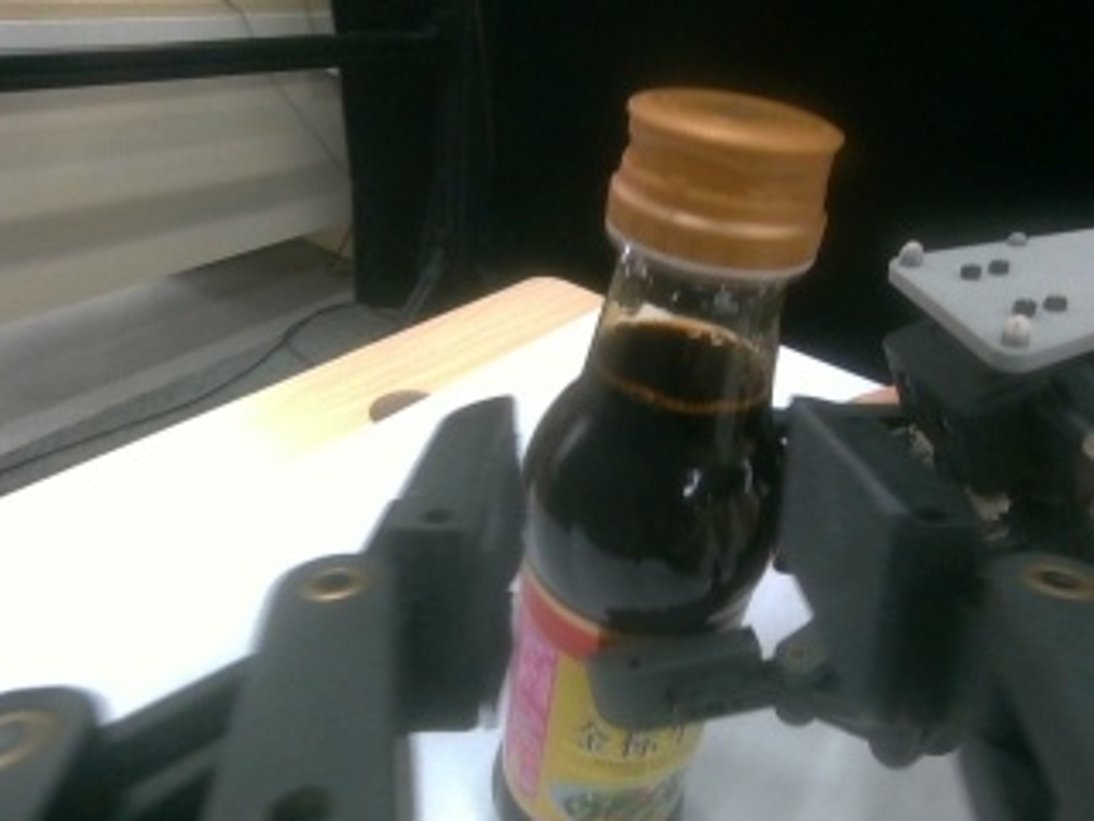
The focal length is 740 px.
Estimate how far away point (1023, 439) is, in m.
0.166
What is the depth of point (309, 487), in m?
0.389
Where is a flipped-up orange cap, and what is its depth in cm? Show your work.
Pixel: (719, 179)
Edge pixels: (623, 159), (821, 200)
Size in the image = sqrt((821 - 623)^2 + (200 - 159)^2) = 202 px
Actual size: about 3.5 cm
Depth = focal length * actual size / size in the image = 740 * 3.5 / 202 = 12.8 cm
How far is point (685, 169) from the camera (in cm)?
12.3
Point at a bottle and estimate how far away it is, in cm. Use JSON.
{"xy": [654, 456], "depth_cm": 15.3}
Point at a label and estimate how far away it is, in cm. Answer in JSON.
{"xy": [593, 771], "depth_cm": 19.9}
